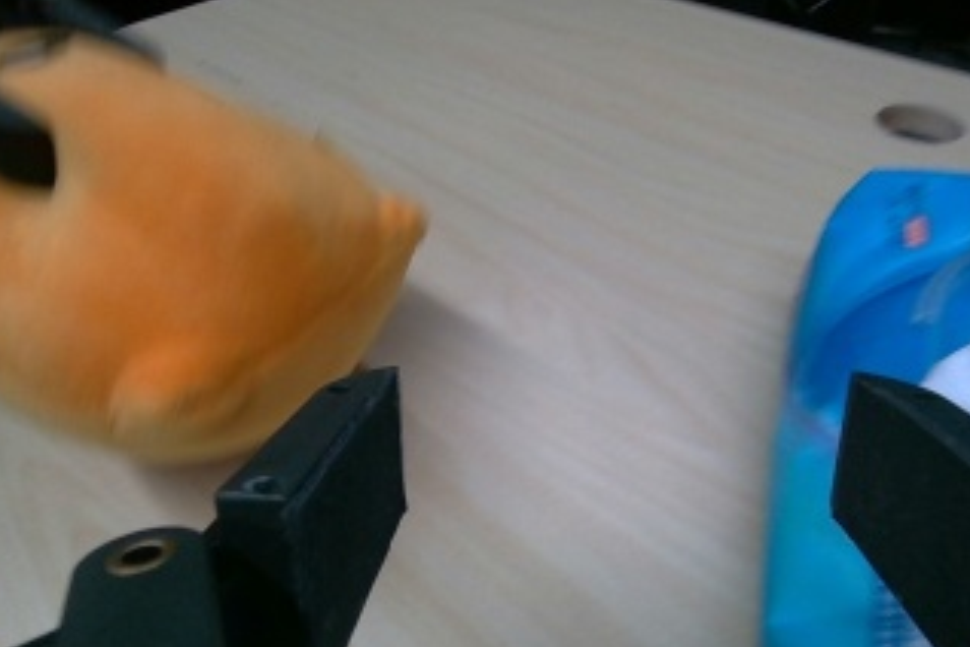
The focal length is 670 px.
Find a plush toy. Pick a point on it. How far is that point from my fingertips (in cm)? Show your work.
Where the fingertips would meet: at (607, 398), depth ≈ 11.2 cm
Plush toy: at (154, 297), depth ≈ 17.2 cm
Forward = object depth − fingertip depth = 17.2 − 11.2 = 6.0 cm
Right of the fingertips ≈ -11.3 cm
Down from the fingertips ≈ -2.3 cm
Distance = √(forward² + right² + down²) = √(6.0² + (-11.3)² + (-2.3)²) = 13.0 cm
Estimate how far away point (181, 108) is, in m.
0.18
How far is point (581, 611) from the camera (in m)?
0.20
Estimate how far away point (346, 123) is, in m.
0.41
